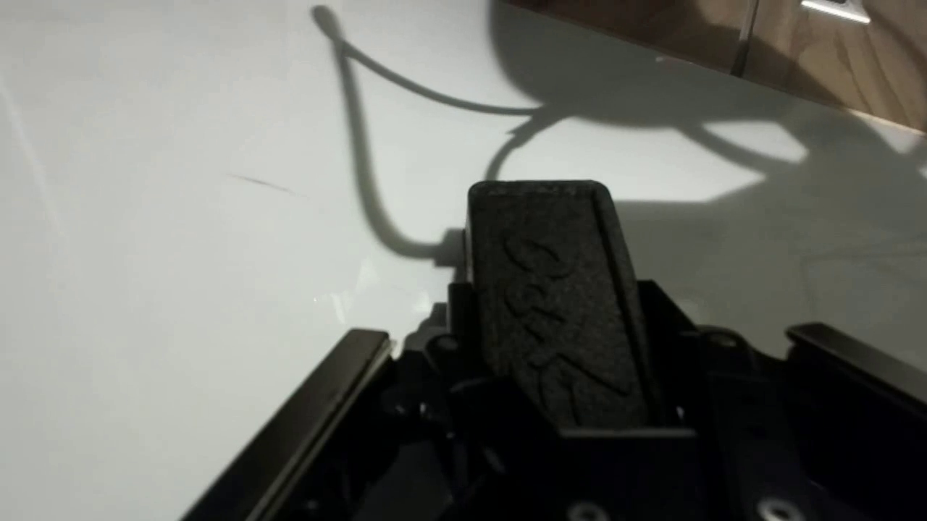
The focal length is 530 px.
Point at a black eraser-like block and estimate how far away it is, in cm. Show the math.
Position in the image: (548, 263)
Edge pixels: (479, 320), (636, 290)
Size in pixels = sqrt((636 - 479)^2 + (320 - 290)^2) = 160 px
Physical size ≈ 4.5 cm
Depth = focal length * physical size / size in pixels = 530 * 4.5 / 160 = 14.9 cm
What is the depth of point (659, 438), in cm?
9.6
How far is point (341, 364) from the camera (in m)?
0.112
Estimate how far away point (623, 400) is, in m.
0.129
